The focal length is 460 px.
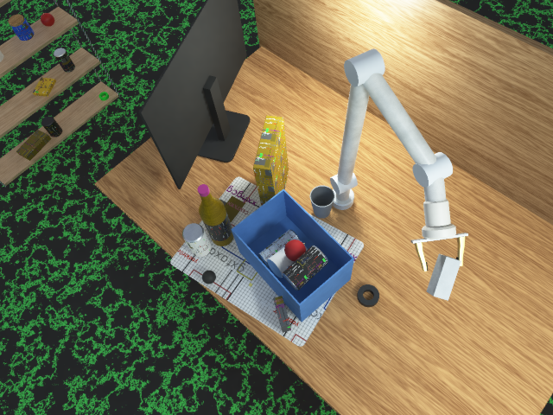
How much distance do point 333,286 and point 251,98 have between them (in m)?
0.84

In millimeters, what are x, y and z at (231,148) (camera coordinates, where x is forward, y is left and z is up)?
(1679, 164, 214)

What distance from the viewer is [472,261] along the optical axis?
55.84 inches

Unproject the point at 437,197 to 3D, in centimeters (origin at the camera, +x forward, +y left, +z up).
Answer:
(103.1, -35.9, 2.2)

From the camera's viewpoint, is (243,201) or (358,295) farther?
(243,201)

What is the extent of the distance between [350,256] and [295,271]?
0.511ft

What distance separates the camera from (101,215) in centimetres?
248.9

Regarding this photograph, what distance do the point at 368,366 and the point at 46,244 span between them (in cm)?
186.6

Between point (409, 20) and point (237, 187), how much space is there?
2.454 feet

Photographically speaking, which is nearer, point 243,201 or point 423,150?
point 423,150

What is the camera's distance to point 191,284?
7.426 ft

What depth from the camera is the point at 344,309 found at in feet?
4.52

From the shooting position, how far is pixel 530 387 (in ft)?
4.07

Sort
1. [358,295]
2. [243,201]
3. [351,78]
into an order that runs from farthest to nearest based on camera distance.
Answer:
[243,201], [358,295], [351,78]

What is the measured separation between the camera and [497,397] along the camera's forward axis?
1.24m

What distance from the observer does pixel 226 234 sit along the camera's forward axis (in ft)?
4.77

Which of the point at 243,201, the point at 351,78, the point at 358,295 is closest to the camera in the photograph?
the point at 351,78

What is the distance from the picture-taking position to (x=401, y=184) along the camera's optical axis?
1565 mm

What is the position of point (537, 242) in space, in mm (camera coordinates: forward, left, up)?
(1431, -808, -108)

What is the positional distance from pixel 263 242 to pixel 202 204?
0.27 meters

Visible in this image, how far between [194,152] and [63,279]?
1.25 metres

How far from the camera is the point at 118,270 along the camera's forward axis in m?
2.33
